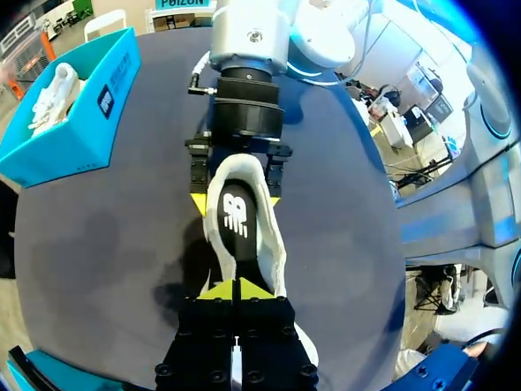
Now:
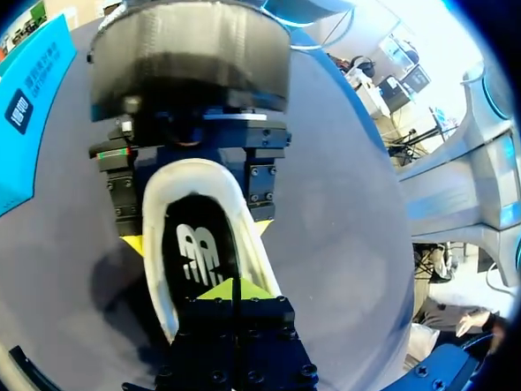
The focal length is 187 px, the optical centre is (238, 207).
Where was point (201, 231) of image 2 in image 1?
[238, 199]
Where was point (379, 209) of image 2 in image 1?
[373, 218]
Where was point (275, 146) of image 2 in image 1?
[282, 155]
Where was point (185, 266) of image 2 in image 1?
[225, 218]
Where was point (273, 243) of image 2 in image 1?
[284, 224]
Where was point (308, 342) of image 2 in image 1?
[304, 310]
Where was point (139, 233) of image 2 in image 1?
[204, 193]
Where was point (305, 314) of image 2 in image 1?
[303, 283]
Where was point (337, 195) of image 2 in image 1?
[336, 201]
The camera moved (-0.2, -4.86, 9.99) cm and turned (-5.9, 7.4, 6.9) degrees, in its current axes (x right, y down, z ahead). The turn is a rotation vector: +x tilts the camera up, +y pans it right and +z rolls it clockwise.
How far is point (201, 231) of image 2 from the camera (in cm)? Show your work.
Same point in image 1: (238, 199)
Lens distortion: small
With the camera's turn undone = (238, 199) rotated by (5.9, -7.4, -6.9) degrees = (211, 181)
Disparity in y = 181 - 231 = -50 px
Pixels from centre = 181 - 207 = -26 px
Depth = (focal length · move down - pixels from centre · move ahead) / disparity = (187 · (-4.86) - (-26) · 9.99) / (-50) = (-908.82 - (-259.74)) / (-50) = -649.08 / (-50) = 13.0 cm
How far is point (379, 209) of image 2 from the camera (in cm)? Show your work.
Same point in image 1: (373, 218)
Lens distortion: too large to triangulate
Estimated depth ≈ 25.7 cm
